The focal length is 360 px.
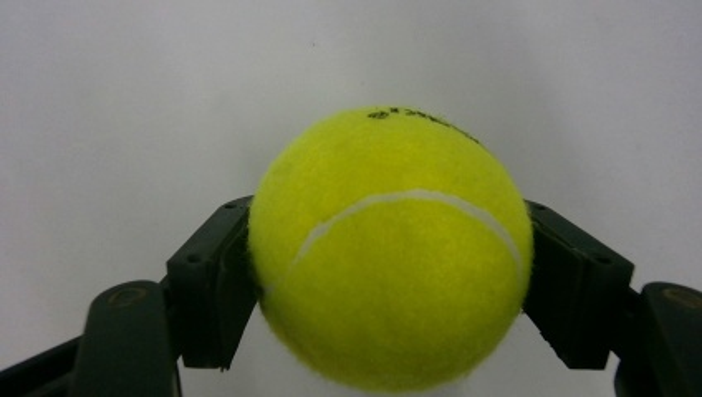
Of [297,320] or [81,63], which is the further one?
[81,63]

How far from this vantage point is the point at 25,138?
0.391 feet

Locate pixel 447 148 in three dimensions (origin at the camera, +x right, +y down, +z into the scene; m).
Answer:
(0.019, -0.010, 0.071)

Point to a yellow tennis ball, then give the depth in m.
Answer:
(389, 248), 0.063 m

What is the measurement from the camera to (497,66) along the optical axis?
0.131 metres

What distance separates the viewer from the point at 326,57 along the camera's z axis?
126 millimetres

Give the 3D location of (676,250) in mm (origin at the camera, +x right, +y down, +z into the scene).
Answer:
(128, 21, 140)

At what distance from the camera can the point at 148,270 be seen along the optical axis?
0.124 m

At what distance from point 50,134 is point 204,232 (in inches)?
3.38

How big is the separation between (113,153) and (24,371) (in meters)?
0.083

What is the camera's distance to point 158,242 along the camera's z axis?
0.407 ft

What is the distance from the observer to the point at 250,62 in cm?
12.4

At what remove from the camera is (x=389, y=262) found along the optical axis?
0.063 meters

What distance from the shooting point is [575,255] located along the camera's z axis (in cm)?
7.1

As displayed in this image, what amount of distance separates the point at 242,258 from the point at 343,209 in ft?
0.096

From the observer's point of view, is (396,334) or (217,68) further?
(217,68)

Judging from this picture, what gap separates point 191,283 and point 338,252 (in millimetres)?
28
